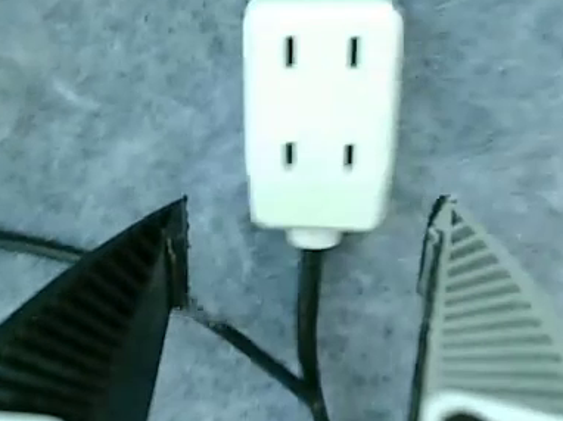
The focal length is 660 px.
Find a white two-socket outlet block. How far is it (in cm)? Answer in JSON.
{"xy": [324, 111], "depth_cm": 13.2}
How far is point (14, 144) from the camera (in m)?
0.161
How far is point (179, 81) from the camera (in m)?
0.152
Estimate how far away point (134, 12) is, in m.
0.147
